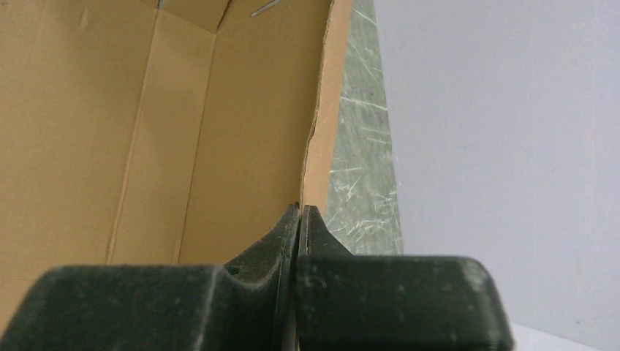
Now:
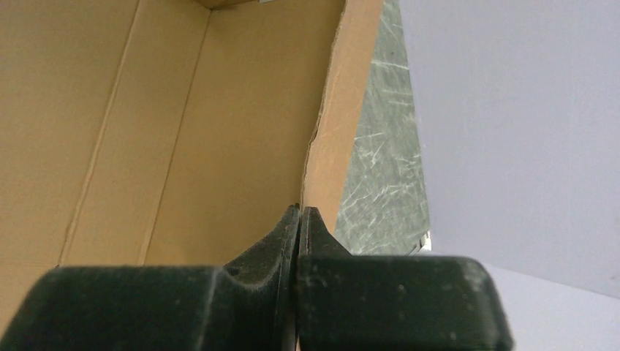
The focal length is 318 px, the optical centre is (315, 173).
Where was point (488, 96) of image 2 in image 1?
[460, 139]
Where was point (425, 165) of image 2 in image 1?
[400, 202]
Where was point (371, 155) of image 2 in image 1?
[347, 188]
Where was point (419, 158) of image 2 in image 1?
[395, 195]
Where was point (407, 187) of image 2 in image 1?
[382, 223]
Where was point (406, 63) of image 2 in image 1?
[384, 104]
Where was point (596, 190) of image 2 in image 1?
[558, 234]
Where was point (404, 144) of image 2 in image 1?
[381, 180]
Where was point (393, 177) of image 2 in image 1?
[369, 212]
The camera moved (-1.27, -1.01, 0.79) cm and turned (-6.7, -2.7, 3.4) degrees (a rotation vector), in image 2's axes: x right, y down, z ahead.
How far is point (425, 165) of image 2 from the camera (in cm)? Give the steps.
In image 1: (400, 202)
Lens distortion: small
Corrected for the turn = (400, 202) rotated by (6.7, 2.7, -3.4) degrees = (416, 159)
Disparity in x = 416 − 425 = -9 px, too small to triangulate
Depth ≈ 61.9 cm
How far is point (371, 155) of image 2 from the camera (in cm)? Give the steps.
In image 1: (347, 188)
Lens distortion: small
Corrected for the turn = (347, 188) rotated by (6.7, 2.7, -3.4) degrees = (362, 148)
Disparity in x = 362 − 371 = -9 px, too small to triangulate
Depth ≈ 50.7 cm
